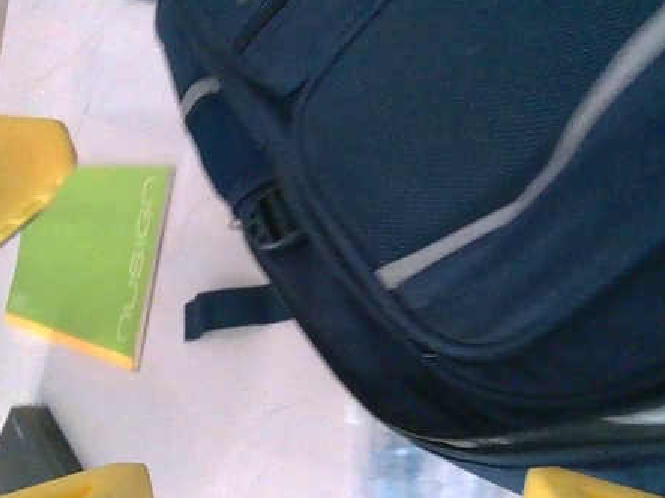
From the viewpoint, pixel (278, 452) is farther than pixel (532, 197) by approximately 12.3 centimetres.
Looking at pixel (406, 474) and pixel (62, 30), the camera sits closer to pixel (406, 474).
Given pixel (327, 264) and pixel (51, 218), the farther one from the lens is pixel (51, 218).
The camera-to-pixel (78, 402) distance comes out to 45.5 centimetres.
